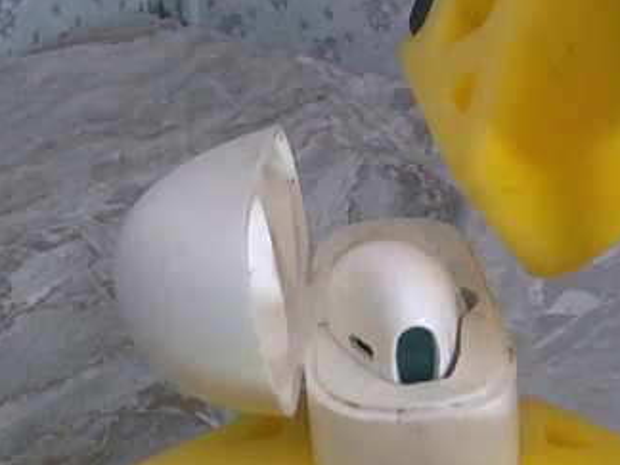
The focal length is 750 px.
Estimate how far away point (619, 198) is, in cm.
8.0
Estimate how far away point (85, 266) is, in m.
0.412
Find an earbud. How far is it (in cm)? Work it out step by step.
Location: (391, 303)
Edges: (331, 267), (454, 348)
Span in the image = √((454 − 331)² + (348 − 267)²) = 147 px
True span ≈ 1.4 cm
Distance = focal length × true span ÷ span in the image = 750 × 1.4 ÷ 147 = 7.1 cm
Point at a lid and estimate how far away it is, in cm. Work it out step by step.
Location: (213, 245)
Edges: (113, 270), (305, 270)
Span in the image = 305 − 113 = 192 px
True span ≈ 1.8 cm
Distance = focal length × true span ÷ span in the image = 750 × 1.8 ÷ 192 = 7.0 cm
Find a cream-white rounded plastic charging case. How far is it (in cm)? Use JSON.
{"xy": [217, 287], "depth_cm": 6.2}
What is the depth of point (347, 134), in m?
0.575
